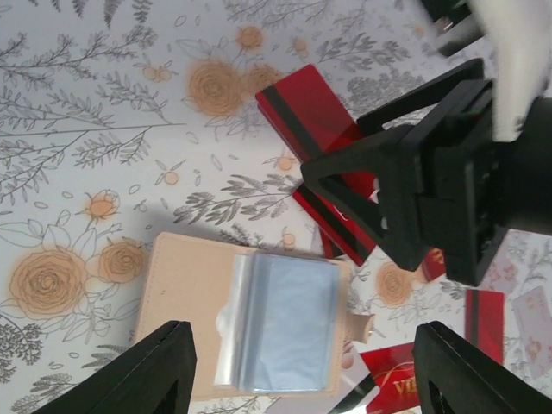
- Okay, the spot at pixel <99, 229> versus the spot at pixel <366, 254>: which one's closer to the camera?
= spot at pixel <99, 229>
- Okay, the spot at pixel <210, 188> versus the spot at pixel <66, 265>: which one's closer to the camera?
= spot at pixel <66, 265>
- The spot at pixel <210, 188> from the spot at pixel <83, 18>, distance, in meters? Digits only.
= 0.144
- I want to know how far the spot at pixel <83, 18> is from the camera. [meters] Digits only.
= 0.262
- Can you tell how far the spot at pixel <293, 157> is from the camera, in meters? Digits only.
= 0.305
- Estimate how far from the lens the spot at pixel <79, 48> is. [meters] Digits only.
= 0.258
